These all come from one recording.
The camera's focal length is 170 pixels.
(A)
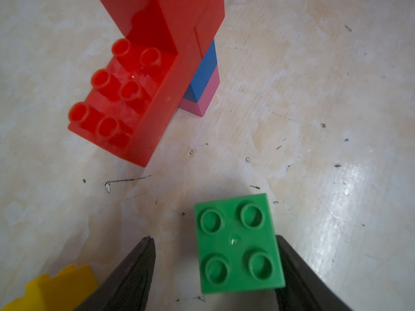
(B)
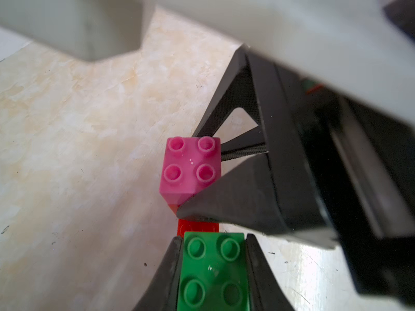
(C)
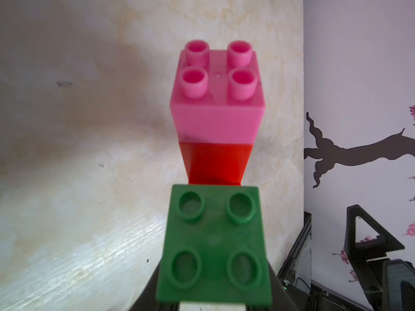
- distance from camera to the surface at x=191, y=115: 0.06 m.
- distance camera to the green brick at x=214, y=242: 0.06 m.
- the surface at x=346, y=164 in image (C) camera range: 0.56 m.
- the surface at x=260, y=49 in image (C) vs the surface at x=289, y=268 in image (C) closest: The surface at x=260, y=49 in image (C).
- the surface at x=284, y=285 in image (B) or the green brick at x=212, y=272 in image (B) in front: The green brick at x=212, y=272 in image (B).
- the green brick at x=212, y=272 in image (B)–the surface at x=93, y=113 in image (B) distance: 0.28 m.
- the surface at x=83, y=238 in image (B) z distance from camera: 0.18 m.
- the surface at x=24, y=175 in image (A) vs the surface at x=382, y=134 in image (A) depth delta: 0.03 m.
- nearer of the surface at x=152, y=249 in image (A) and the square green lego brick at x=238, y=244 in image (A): The square green lego brick at x=238, y=244 in image (A).
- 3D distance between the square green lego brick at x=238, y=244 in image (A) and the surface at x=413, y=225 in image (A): 0.10 m.
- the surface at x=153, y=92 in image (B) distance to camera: 0.29 m.
